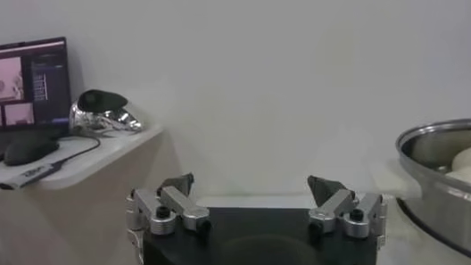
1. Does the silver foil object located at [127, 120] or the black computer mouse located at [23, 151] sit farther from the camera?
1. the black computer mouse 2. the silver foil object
2.
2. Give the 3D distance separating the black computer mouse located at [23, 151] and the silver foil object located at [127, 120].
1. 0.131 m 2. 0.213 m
2.
